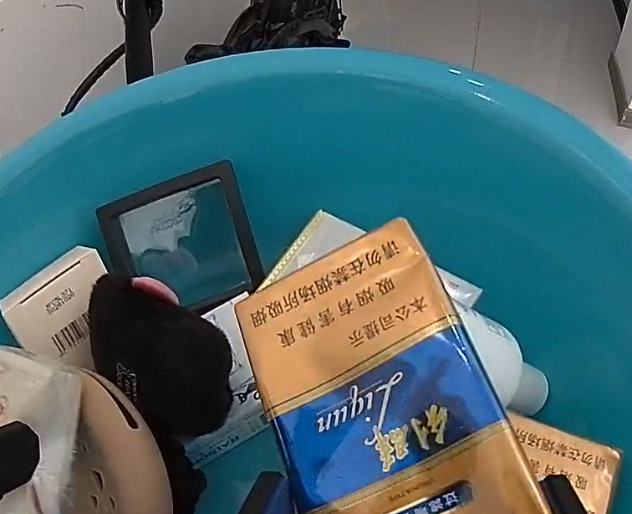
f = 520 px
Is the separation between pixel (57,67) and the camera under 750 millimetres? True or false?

false

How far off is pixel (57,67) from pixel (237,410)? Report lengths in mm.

1044

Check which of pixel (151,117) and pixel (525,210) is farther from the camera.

pixel (151,117)

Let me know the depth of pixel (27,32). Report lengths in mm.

847

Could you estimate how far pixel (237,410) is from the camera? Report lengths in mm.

200

